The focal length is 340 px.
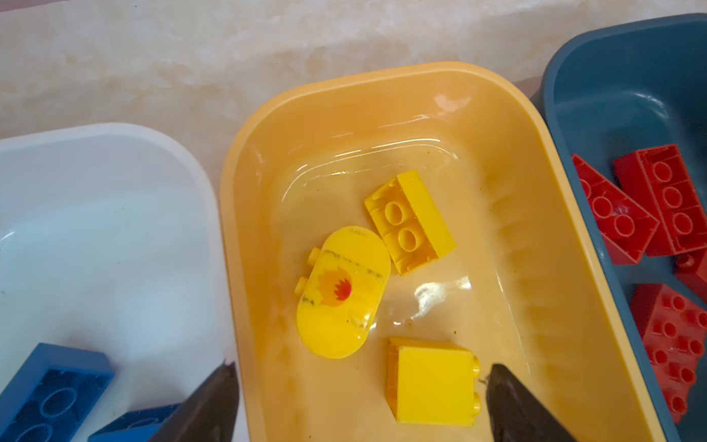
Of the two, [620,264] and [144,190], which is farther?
[620,264]

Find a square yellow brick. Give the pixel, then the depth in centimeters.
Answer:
[433, 381], 17.6 centimeters

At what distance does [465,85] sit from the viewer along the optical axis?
0.18m

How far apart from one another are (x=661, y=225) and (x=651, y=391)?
107 millimetres

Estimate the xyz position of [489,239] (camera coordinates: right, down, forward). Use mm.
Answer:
(88, 10, 221)

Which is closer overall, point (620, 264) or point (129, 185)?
point (129, 185)

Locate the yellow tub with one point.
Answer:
[383, 69]

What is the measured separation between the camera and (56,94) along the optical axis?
0.22 m

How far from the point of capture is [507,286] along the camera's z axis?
0.712 ft

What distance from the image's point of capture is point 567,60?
0.18 meters

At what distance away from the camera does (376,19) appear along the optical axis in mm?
248

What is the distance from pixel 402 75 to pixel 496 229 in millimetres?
112

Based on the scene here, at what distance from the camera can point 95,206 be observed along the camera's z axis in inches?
8.06

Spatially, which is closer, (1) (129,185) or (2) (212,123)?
(1) (129,185)

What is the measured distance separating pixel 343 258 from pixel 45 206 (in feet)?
0.55

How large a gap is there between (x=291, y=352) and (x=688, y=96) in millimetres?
315

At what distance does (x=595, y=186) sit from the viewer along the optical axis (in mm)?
217

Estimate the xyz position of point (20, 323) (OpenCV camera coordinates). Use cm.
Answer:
(-18.2, 5.2, 19.9)

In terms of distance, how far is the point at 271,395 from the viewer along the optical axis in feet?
0.51
